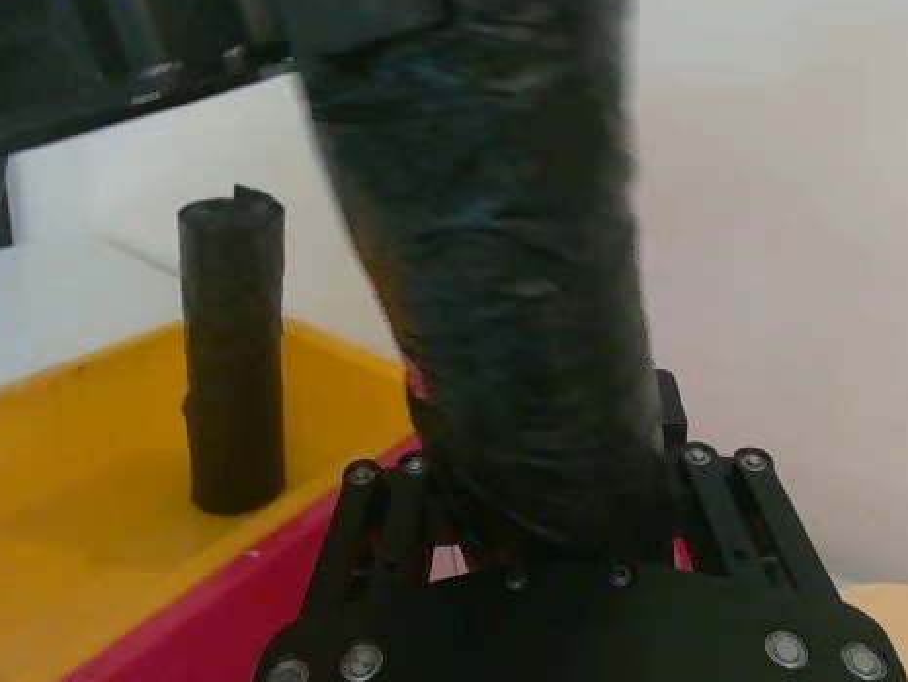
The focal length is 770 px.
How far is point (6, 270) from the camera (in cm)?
60.1
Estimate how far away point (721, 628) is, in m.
0.106
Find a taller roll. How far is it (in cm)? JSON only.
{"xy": [469, 135], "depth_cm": 9.9}
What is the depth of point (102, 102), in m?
0.091
